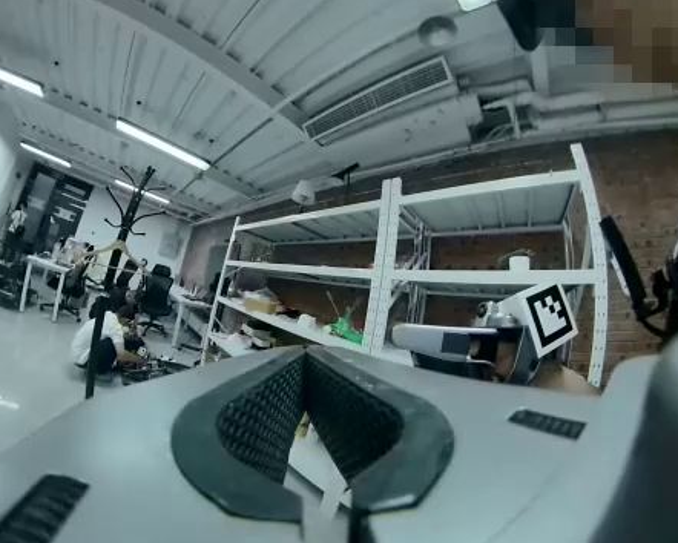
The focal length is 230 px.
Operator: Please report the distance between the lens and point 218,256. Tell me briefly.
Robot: The camera depth at point 218,256 is 3.24 m.
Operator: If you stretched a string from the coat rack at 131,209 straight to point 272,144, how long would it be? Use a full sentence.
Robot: Between the coat rack at 131,209 and point 272,144, the distance is 1.95 m.
